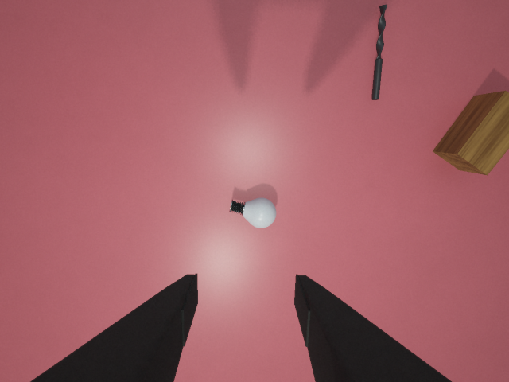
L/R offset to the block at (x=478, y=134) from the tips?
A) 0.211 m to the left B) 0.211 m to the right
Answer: B) 0.211 m to the right
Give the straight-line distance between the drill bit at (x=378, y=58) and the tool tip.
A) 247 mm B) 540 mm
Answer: A) 247 mm
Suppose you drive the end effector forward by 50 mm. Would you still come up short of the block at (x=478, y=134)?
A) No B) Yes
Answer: B) Yes
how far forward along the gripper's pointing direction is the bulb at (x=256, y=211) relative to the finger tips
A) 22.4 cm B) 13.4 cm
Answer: B) 13.4 cm
